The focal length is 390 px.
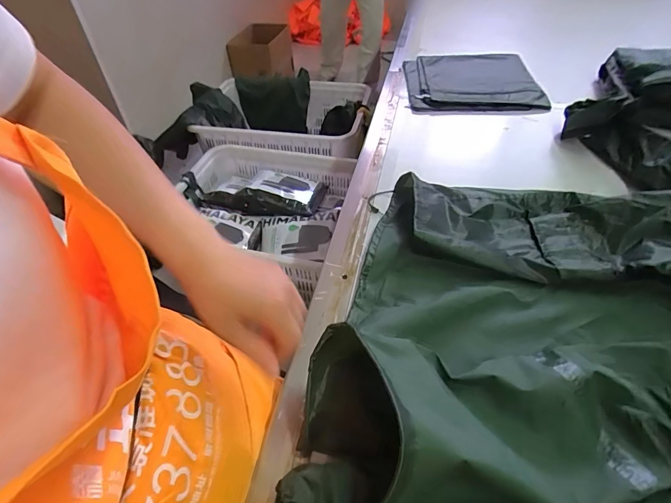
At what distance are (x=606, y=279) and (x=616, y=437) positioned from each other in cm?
21.0

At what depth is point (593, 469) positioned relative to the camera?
336 mm

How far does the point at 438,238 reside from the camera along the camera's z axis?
0.517 metres

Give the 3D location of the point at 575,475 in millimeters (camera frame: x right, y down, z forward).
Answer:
(208, 194, 335)

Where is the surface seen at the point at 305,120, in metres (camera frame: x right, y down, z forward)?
(-0.155, -0.688, 2.032)

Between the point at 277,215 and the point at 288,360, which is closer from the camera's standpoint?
the point at 288,360

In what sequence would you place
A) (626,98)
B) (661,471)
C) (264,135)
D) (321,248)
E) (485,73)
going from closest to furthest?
(661,471), (626,98), (485,73), (321,248), (264,135)

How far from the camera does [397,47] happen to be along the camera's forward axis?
3.958ft

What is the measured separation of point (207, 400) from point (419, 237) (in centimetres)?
33.2

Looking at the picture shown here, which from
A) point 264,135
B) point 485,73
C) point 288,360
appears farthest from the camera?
point 264,135

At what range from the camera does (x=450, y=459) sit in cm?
25.7

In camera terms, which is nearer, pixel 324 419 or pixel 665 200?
pixel 324 419

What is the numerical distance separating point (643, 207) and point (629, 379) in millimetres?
282

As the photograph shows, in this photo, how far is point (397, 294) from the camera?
0.509m

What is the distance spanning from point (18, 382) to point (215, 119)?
5.800ft

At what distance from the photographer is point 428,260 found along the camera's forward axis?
52.1 centimetres

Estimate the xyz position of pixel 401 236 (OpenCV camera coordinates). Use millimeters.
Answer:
(94, -21, 550)

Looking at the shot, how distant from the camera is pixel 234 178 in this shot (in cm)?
158.0

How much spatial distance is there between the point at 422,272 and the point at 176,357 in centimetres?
32.4

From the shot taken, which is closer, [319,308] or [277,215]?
[319,308]

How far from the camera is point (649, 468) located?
32.7 cm

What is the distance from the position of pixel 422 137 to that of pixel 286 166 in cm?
74.0

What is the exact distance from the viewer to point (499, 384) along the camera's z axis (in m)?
0.371
